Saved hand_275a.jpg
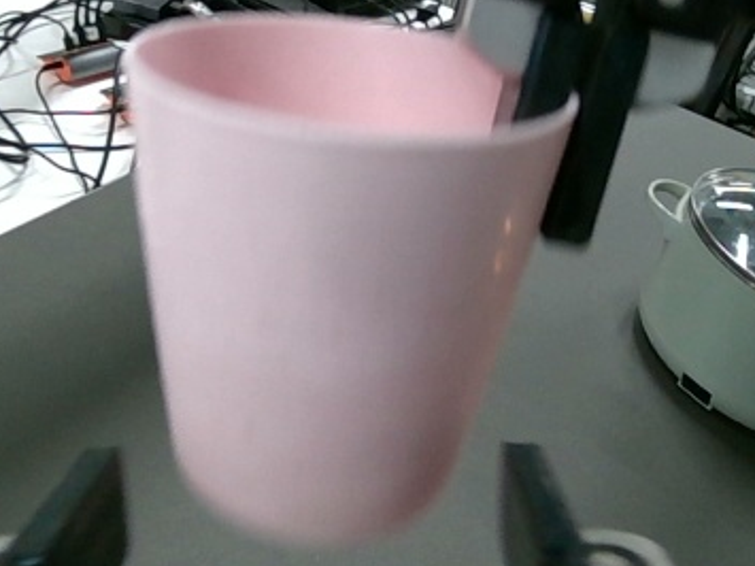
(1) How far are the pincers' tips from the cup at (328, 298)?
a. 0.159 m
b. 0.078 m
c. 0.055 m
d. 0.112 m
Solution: c. 0.055 m
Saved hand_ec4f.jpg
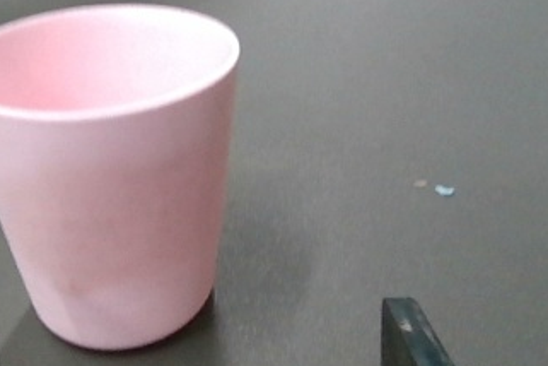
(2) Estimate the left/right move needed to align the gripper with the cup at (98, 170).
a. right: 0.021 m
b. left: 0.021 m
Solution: b. left: 0.021 m
